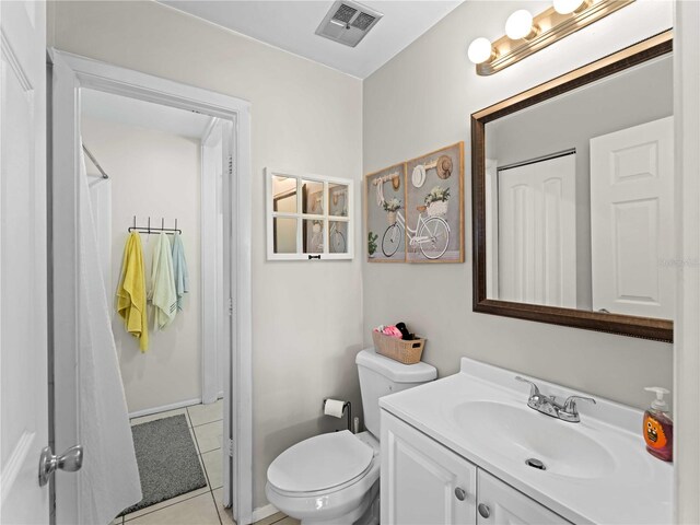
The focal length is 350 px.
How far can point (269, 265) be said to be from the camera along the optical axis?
1.81 meters

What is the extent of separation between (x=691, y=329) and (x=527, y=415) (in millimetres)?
884

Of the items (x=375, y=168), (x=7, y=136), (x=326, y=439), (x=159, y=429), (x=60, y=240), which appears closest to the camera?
(x=7, y=136)

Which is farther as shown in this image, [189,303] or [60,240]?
[189,303]

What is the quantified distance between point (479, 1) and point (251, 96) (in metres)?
1.09

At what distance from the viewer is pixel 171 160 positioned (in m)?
2.99

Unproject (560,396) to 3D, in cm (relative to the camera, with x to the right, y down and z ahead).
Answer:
(70, 44, 116)

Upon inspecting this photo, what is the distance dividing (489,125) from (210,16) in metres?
1.33

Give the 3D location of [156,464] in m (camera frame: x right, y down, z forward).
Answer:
(-1.22, 1.27, 2.21)

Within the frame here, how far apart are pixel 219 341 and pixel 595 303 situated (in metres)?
2.88

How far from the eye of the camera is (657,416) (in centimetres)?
90

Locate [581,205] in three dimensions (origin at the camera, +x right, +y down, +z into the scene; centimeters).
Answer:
(74, -18, 113)

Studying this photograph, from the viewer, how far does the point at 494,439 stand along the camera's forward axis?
1173 millimetres

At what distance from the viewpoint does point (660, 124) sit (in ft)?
3.12

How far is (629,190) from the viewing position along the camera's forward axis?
1.02 metres

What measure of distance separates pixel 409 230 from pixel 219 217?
2.04 metres

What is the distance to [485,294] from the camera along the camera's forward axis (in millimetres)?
1415

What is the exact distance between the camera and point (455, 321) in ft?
5.08

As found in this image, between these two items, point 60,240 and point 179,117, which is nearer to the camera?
point 60,240

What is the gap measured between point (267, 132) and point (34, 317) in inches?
54.2

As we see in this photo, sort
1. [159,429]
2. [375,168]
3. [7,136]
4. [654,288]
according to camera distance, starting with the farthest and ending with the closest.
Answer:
[159,429] > [375,168] > [654,288] > [7,136]

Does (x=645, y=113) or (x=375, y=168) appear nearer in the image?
(x=645, y=113)

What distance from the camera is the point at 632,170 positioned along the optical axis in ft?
3.33
